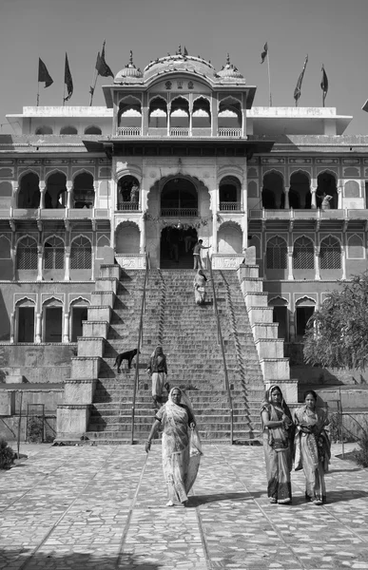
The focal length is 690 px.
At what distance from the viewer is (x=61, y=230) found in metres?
36.4

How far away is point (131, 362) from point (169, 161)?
638 inches

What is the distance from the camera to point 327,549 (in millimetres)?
7035

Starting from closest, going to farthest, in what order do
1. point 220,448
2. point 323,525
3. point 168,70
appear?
point 323,525 → point 220,448 → point 168,70

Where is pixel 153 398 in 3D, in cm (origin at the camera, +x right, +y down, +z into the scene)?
(-80, 298, 1820)

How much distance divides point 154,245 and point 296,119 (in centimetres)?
1317

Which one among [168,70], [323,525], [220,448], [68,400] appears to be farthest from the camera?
[168,70]

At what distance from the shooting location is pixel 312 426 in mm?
9844

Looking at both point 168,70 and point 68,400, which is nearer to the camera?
point 68,400

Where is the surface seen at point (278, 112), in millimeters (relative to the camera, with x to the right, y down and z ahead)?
(5742, -10526, 42312)

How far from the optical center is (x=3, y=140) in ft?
122

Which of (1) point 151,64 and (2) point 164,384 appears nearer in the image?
(2) point 164,384

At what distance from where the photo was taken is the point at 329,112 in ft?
139

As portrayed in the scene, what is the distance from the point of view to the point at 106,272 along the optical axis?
27812 millimetres

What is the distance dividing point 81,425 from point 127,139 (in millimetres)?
19761

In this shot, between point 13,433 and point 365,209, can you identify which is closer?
point 13,433

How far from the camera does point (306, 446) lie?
977cm

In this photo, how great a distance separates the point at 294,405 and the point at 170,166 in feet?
62.9

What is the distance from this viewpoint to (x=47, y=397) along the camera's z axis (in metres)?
19.7

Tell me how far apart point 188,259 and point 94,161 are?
7210 millimetres

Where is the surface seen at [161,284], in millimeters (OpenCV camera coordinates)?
(-927, -19, 28172)

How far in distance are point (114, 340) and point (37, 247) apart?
49.1 feet

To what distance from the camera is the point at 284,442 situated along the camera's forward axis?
961cm
